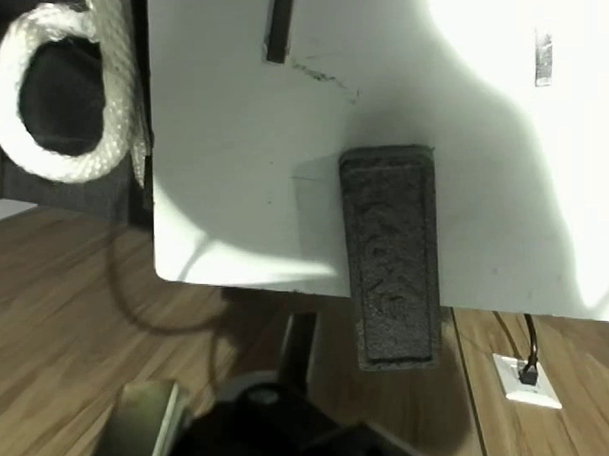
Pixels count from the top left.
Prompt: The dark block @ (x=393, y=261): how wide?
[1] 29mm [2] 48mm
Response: 2

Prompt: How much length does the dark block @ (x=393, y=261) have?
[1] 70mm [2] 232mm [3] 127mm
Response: 3

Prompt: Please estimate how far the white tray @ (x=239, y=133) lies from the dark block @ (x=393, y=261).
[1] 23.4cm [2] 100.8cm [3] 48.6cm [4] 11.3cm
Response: 4

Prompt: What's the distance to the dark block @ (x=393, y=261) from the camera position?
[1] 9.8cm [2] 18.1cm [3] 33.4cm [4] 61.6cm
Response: 3

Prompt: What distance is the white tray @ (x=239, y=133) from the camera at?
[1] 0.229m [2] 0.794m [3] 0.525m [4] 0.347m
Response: 4

